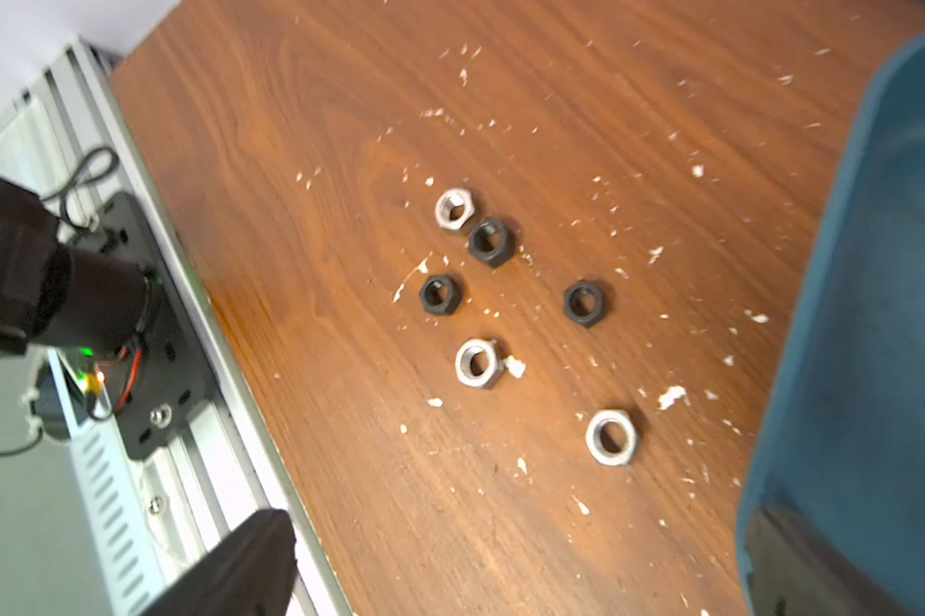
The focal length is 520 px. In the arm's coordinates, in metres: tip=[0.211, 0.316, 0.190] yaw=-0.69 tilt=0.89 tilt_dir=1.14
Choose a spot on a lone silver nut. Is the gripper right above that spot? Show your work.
Lone silver nut: at (610, 436)
Where the gripper would land: (622, 502)
Gap right in the image ≈ -0.004 m
Gap up in the image ≈ 0.028 m
Image right, in the arm's axes = (cos(yaw), sin(yaw)) = (cos(-0.69), sin(-0.69)) = (0.771, -0.637)
Image up, in the arm's axes = (-sin(yaw), cos(yaw)) = (0.637, 0.771)
Move = gap right × image right + gap up × image up = -0.004 × (0.771, -0.637) + 0.028 × (0.637, 0.771) = (0.015, 0.024) m
New position = tip + move = (0.211, 0.316) + (0.015, 0.024) = (0.226, 0.340) m
Distance to move = √(0.015² + 0.024²) = 0.028 m
Lined up (within 0.02 m)? 0.028 ≥ 0.02, so no
